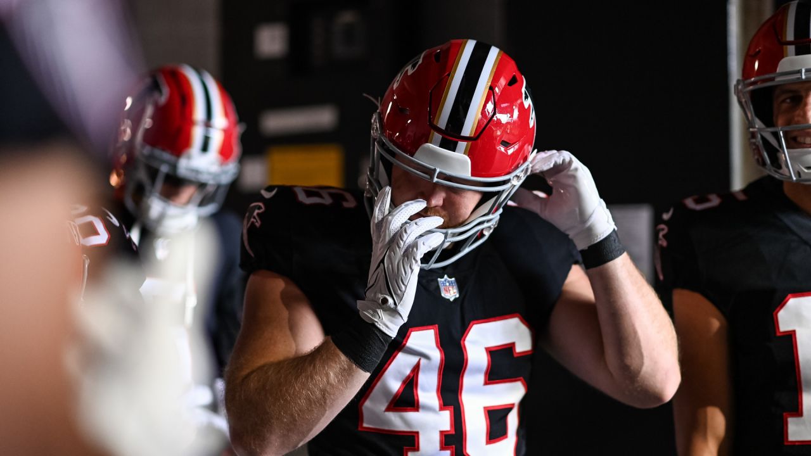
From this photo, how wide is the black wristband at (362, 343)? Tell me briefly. Roughly 0.07 meters.
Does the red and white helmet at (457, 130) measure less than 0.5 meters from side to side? Yes.
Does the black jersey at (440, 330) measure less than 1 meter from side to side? Yes.
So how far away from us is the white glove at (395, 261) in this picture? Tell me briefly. The depth is 1.70 meters.
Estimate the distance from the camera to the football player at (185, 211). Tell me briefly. I'd say 2.53 meters.
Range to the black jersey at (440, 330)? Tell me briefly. I'd say 1.85 meters.
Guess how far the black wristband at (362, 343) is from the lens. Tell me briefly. Depth: 1.69 meters.
